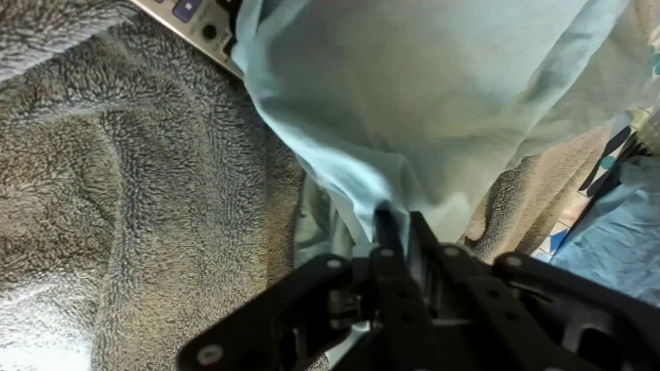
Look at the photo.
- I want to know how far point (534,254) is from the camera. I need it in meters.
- approx. 0.511 meters
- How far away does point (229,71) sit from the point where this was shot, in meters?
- approx. 0.187 meters
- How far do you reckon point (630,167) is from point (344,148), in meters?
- approx. 0.478 meters
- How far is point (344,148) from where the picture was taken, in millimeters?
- approx. 163 millimeters
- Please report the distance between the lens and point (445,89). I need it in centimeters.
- approx. 20.7 centimeters
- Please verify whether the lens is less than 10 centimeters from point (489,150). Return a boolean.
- false
